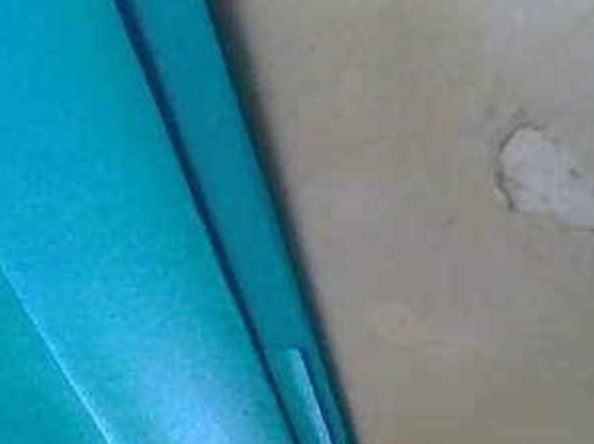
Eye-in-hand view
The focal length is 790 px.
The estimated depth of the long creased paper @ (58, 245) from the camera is 8.7 cm.
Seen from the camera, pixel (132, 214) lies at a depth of 7.8 cm.
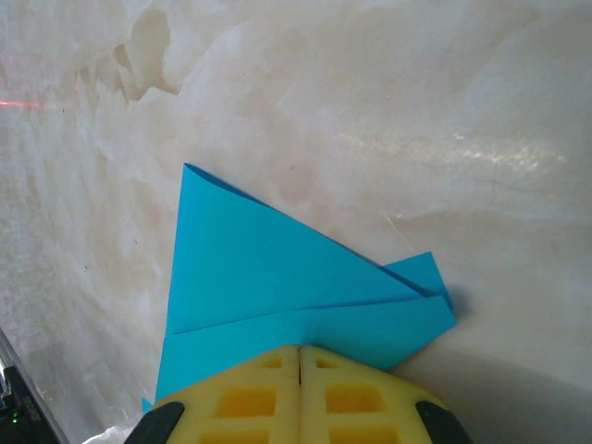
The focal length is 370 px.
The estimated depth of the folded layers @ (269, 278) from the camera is 9.7 cm.
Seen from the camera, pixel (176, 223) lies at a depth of 12.7 cm.
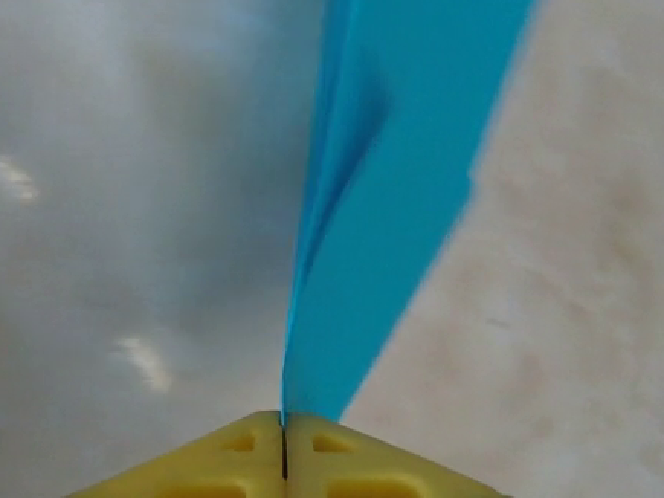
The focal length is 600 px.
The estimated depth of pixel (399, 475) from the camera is 7.3 cm.
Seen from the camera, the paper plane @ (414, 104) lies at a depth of 16.4 cm.
